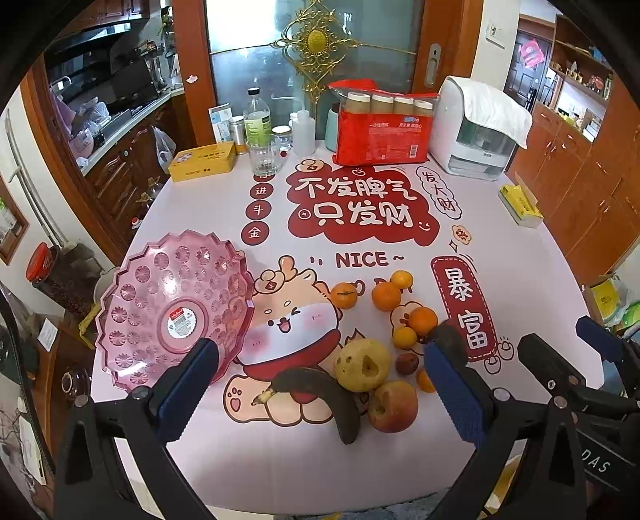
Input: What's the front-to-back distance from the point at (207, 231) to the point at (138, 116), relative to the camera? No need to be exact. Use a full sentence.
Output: The front-to-back separation from the point at (207, 231) back to the point at (138, 116) is 62 cm.
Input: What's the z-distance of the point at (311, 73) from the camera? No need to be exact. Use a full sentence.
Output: From the lens, the point at (311, 73) is about 54 cm away.
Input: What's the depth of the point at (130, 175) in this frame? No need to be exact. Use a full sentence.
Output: The distance between the lens and the point at (130, 175) is 115 cm.
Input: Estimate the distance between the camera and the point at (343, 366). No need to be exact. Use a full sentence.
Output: From the viewpoint of this photo, the point at (343, 366) is 27 cm away.
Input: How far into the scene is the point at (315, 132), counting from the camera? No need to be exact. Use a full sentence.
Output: The point at (315, 132) lies at roughly 69 cm from the camera.
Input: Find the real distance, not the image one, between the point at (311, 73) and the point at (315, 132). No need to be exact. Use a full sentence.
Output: The real-world distance between the point at (311, 73) and the point at (315, 132) is approximately 20 cm.
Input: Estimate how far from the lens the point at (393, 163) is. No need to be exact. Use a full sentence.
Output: Looking through the camera, the point at (393, 163) is about 63 cm away.
